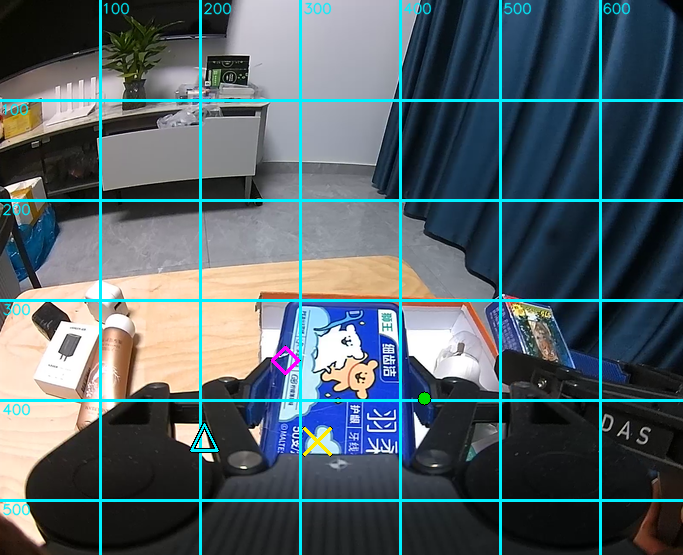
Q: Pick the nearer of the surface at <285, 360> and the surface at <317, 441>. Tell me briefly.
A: the surface at <317, 441>
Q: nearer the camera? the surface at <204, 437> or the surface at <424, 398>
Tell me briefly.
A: The nearer one is the surface at <424, 398>.
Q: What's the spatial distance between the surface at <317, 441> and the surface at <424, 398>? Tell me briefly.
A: They're about 42 mm apart.
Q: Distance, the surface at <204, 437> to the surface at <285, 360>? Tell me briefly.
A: About 162 mm apart.
